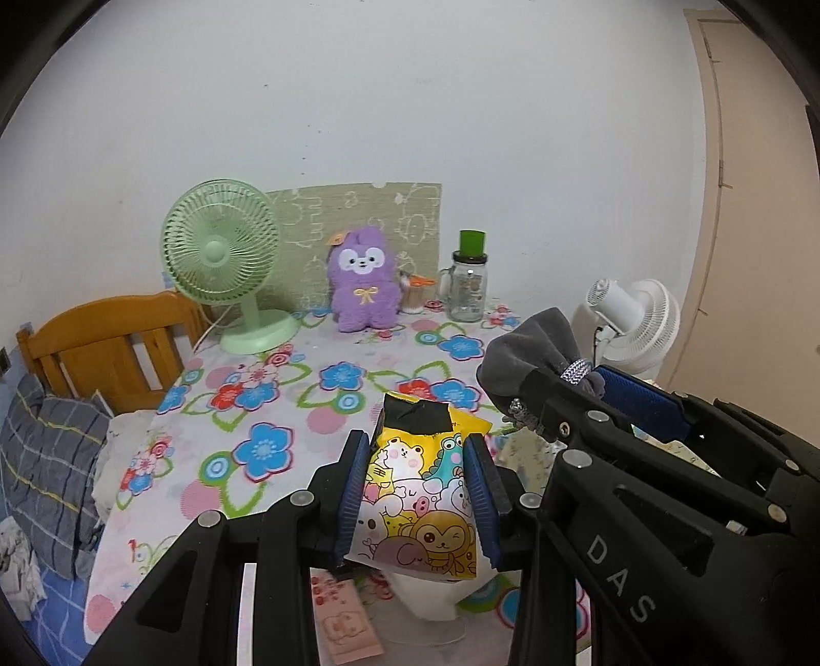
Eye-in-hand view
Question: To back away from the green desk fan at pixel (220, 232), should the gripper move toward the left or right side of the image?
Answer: right

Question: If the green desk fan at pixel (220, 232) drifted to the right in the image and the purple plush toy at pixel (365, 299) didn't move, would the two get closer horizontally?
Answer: yes

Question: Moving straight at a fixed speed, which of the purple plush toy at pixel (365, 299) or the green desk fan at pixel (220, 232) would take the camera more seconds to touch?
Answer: the purple plush toy

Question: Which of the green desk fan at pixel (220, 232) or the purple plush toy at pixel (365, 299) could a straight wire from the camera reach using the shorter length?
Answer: the green desk fan

